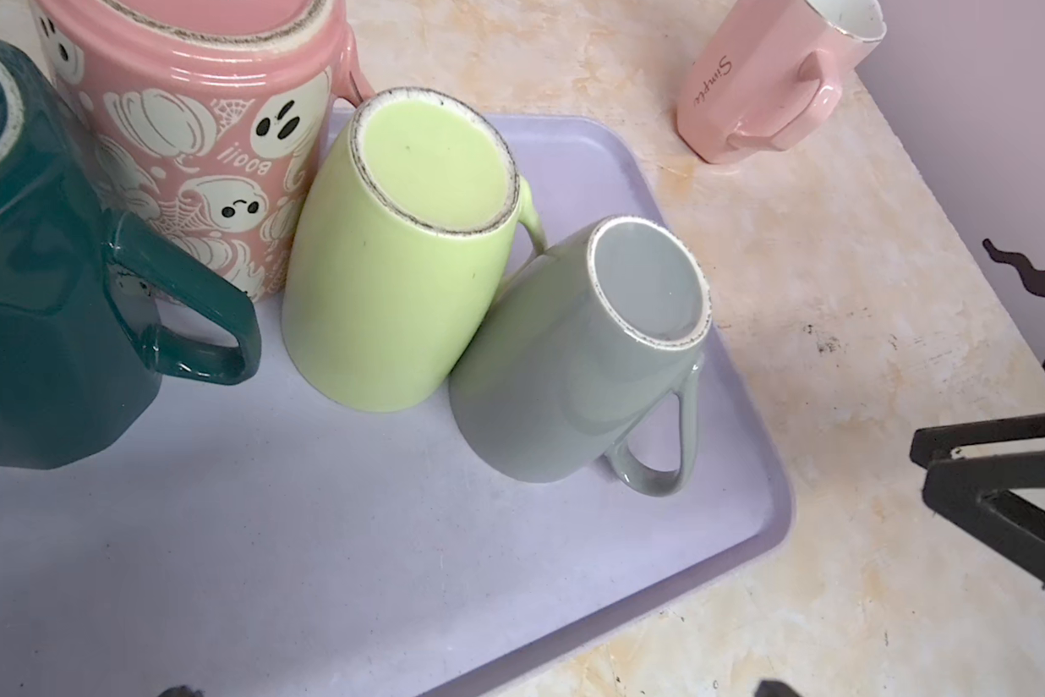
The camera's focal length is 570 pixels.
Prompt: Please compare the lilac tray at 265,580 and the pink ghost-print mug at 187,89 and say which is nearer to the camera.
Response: Looks like the pink ghost-print mug.

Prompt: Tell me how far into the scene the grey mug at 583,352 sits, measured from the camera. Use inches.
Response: About 7.7 inches from the camera.

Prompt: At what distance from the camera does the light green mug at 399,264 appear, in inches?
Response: I'd say 6.9 inches.

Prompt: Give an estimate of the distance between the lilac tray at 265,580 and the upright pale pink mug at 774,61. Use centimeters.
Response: approx 39.0 centimeters

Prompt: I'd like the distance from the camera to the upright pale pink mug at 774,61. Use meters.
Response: It's about 0.346 meters away.

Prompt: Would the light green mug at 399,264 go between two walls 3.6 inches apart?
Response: Yes.

